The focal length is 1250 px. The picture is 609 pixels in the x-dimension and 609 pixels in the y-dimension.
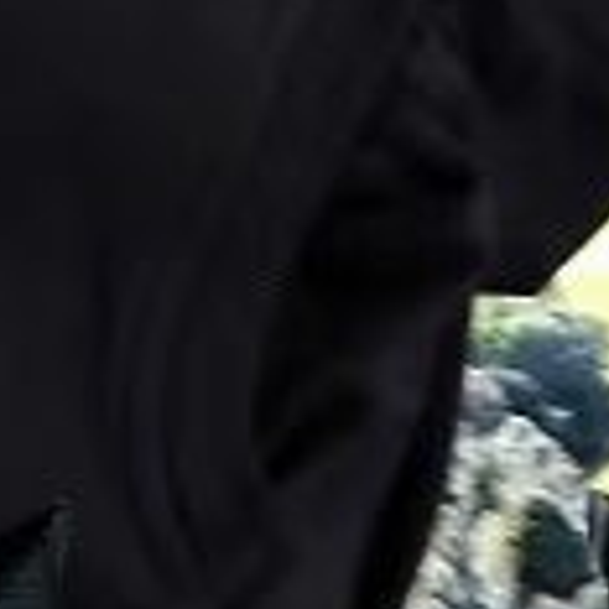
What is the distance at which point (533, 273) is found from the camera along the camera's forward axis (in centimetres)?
29.9

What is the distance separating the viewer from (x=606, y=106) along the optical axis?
30.4 cm

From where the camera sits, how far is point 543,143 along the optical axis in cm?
30.1

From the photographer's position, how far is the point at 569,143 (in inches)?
11.91

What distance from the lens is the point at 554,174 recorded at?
30.1 centimetres
